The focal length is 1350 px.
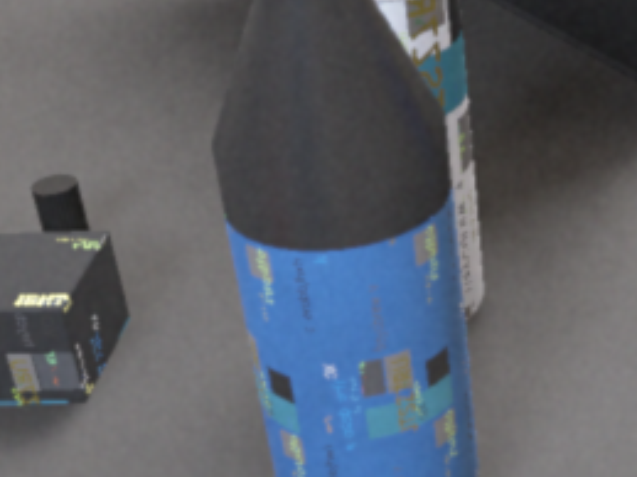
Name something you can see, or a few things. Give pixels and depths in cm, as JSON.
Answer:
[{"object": "bottle", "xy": [345, 254], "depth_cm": 32.8}]

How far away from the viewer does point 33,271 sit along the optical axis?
19.09 inches

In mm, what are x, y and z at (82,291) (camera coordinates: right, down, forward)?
(-79, 18, 480)

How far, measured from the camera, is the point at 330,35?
0.315m

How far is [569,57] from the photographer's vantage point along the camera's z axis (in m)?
0.691

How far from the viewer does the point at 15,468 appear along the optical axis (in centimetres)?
45.5

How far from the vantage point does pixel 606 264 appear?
0.513 metres

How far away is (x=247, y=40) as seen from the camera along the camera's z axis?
1.070 ft

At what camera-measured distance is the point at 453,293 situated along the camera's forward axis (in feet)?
1.159

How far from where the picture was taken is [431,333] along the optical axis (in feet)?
1.142
